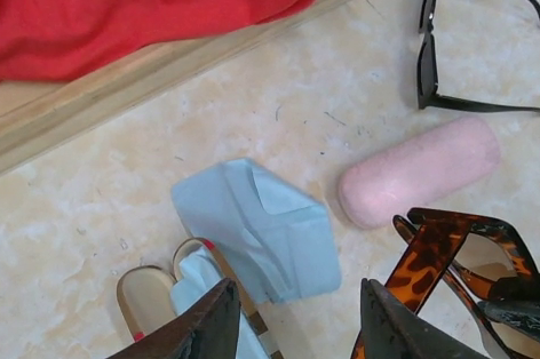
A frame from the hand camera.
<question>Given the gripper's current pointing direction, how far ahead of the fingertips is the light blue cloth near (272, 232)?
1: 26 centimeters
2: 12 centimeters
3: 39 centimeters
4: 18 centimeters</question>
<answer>4</answer>
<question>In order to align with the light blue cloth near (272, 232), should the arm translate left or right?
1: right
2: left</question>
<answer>2</answer>
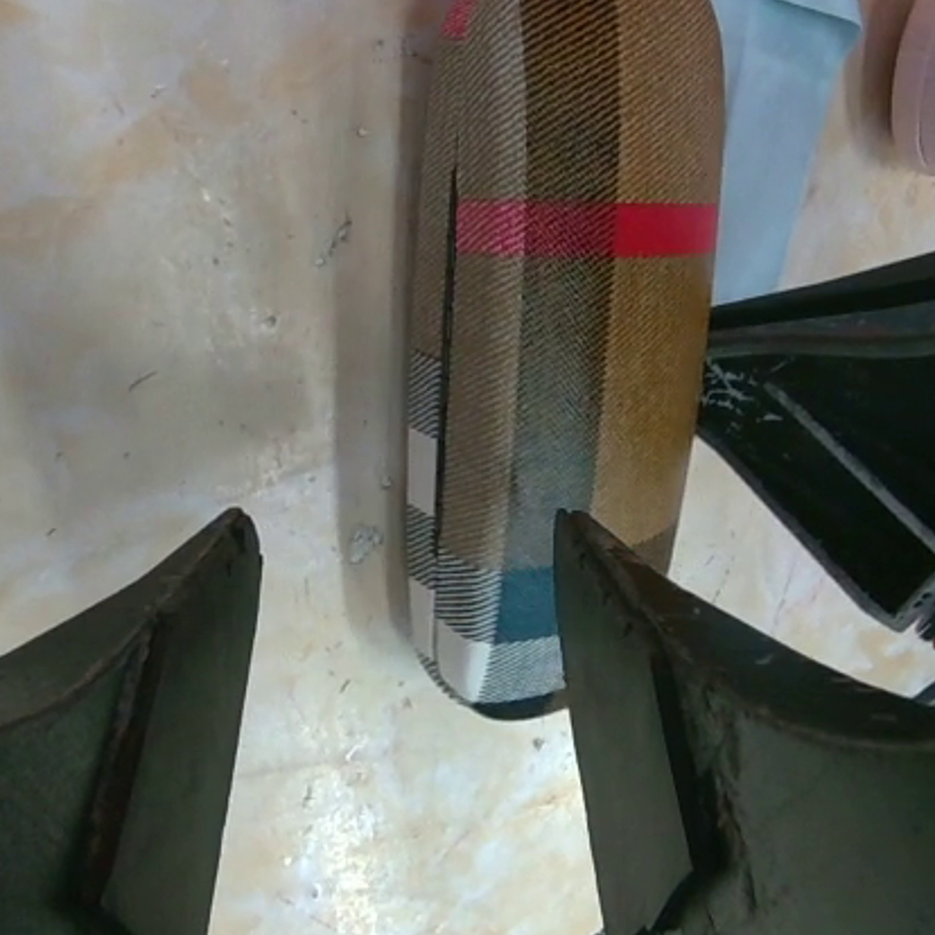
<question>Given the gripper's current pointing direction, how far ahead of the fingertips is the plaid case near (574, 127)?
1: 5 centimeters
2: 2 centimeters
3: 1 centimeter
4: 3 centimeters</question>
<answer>1</answer>
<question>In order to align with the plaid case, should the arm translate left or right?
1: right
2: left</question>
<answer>1</answer>
